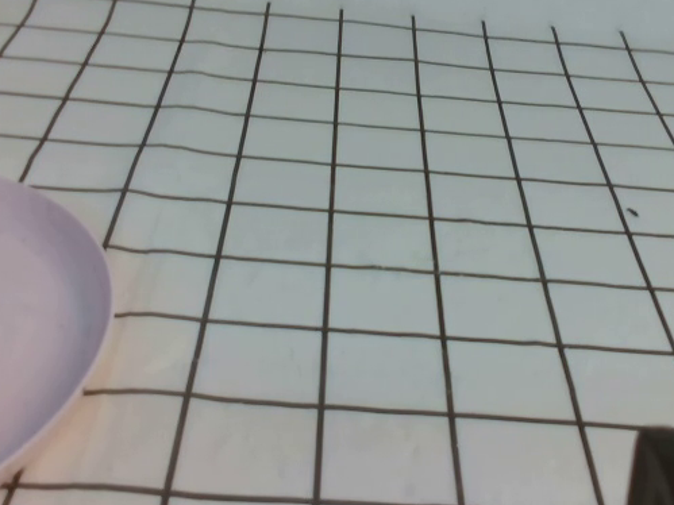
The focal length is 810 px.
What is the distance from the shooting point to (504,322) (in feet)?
1.242

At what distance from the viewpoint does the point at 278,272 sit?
0.387m

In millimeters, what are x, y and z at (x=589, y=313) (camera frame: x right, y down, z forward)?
(120, 29, 387)

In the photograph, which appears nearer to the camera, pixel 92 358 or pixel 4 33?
pixel 92 358

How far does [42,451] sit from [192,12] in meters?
0.356

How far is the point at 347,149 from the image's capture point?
46.9 cm

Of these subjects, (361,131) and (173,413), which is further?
(361,131)

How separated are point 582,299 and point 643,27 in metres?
0.307

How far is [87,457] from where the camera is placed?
12.22 inches

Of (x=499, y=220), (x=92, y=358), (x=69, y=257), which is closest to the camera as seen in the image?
(x=92, y=358)

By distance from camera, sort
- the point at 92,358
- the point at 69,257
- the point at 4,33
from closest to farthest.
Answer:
the point at 92,358
the point at 69,257
the point at 4,33

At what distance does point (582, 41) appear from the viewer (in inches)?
23.59

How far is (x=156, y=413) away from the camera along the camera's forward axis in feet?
1.068

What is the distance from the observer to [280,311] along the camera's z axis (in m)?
0.369

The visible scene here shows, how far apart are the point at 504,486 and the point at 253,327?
12.6 centimetres

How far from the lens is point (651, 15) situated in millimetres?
603

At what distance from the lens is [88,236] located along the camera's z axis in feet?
1.211

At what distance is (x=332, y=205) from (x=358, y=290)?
0.064 m

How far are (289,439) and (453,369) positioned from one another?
8.0 centimetres

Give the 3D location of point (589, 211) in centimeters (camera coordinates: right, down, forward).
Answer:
(13.9, -2.3, 44.8)

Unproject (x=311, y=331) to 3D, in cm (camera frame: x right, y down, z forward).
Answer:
(-1.1, 3.5, 36.2)

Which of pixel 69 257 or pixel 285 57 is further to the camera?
pixel 285 57

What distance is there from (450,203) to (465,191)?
1.5 centimetres
